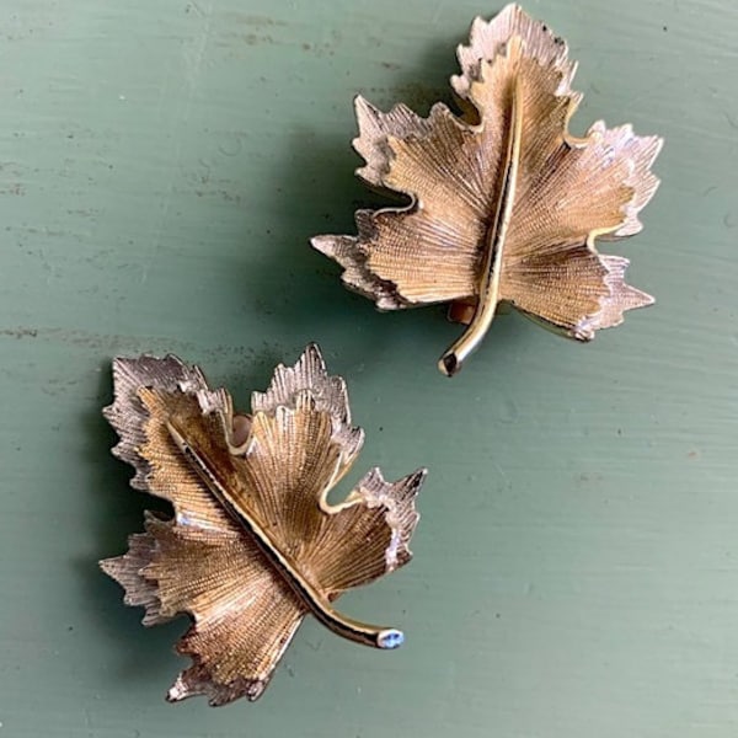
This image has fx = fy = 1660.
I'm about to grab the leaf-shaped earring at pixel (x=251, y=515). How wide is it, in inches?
Approximately 1.1in.

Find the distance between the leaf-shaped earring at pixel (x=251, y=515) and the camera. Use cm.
The camera is 13.5cm from the leaf-shaped earring at pixel (x=251, y=515).

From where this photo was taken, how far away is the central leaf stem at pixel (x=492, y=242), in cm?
Roughly 13.6cm.

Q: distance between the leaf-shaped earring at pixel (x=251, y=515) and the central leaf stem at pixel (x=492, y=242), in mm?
~30mm

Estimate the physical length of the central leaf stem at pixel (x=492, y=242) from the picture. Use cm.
Around 2.5cm long.

